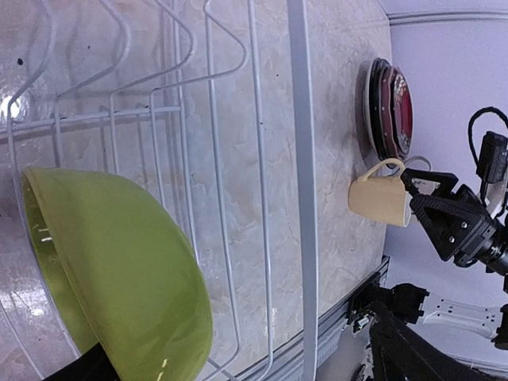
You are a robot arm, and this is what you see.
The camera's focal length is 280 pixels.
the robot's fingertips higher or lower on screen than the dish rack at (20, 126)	lower
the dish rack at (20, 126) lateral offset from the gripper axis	left by 13.7 cm
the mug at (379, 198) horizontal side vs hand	right
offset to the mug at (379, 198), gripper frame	right by 20.0 cm, down by 10.8 cm, forward by 30.7 cm
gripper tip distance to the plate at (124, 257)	5.4 cm
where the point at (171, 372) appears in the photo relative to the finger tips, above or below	below
